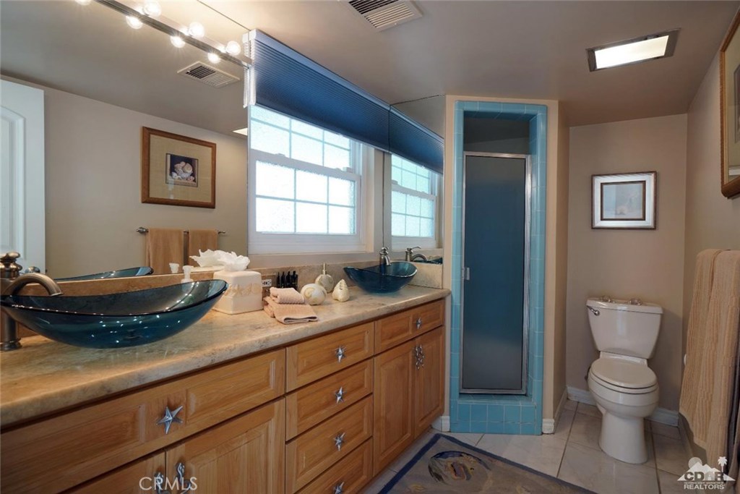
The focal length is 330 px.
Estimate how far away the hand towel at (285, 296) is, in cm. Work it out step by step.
Edges: (269, 296), (304, 298)
Physical span ≈ 14.7 cm
Span in pixels = √((304 − 269)² + (298 − 296)²) = 35 px
Depth = focal length × physical span / span in pixels = 330 × 14.7 / 35 = 138.6 cm
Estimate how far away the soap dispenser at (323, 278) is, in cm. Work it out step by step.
Edges: (325, 263), (315, 283)
Physical span ≈ 13.1 cm
Span in pixels = √((325 − 315)² + (283 − 263)²) = 22 px
Depth = focal length × physical span / span in pixels = 330 × 13.1 / 22 = 196.5 cm
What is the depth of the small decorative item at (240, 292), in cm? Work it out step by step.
Edges: (214, 306), (262, 306)
Physical span ≈ 20.7 cm
Span in pixels = 262 − 214 = 48 px
Depth = focal length × physical span / span in pixels = 330 × 20.7 / 48 = 142.3 cm
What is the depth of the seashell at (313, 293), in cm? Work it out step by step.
Edges: (300, 292), (326, 292)
Physical span ≈ 12.6 cm
Span in pixels = 326 − 300 = 26 px
Depth = focal length × physical span / span in pixels = 330 × 12.6 / 26 = 159.9 cm
